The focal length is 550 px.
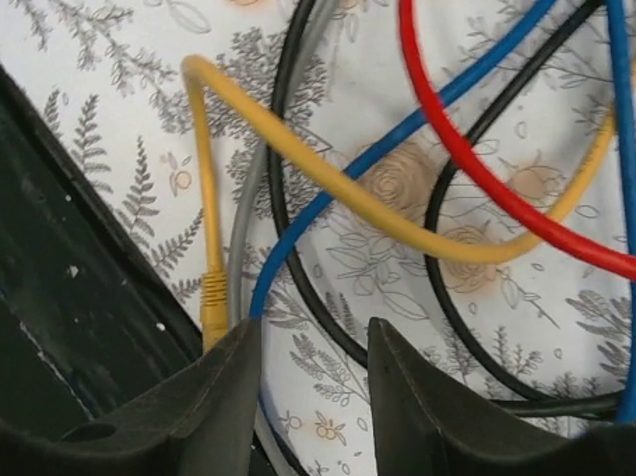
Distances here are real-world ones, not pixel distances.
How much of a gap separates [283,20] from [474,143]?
0.299 ft

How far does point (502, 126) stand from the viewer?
8.27 inches

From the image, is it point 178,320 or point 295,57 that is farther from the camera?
point 178,320

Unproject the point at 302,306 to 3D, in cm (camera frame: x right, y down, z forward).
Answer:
(-0.7, 3.0, 23.7)

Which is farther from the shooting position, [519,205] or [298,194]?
[298,194]

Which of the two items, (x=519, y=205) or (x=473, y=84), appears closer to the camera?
(x=519, y=205)

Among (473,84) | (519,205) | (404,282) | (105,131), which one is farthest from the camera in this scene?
(105,131)

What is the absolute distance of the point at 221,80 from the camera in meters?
0.149

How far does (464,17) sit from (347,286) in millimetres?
114

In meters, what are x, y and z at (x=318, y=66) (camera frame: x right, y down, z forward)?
(0.000, -0.069, 0.223)

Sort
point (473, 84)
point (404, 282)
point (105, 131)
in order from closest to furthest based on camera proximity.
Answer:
point (473, 84) → point (404, 282) → point (105, 131)

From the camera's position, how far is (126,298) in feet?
0.852

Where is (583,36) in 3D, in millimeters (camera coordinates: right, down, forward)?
(96, -73, 200)

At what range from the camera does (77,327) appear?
0.267m

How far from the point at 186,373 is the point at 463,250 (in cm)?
7.8

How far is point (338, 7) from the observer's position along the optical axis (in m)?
0.219

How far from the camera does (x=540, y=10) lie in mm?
194

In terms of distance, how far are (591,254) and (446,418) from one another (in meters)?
0.073

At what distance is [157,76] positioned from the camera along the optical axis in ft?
0.787

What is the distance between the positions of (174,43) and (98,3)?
4.0 cm

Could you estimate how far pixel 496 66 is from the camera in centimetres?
20.8

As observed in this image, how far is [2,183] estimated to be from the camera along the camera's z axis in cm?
26.8
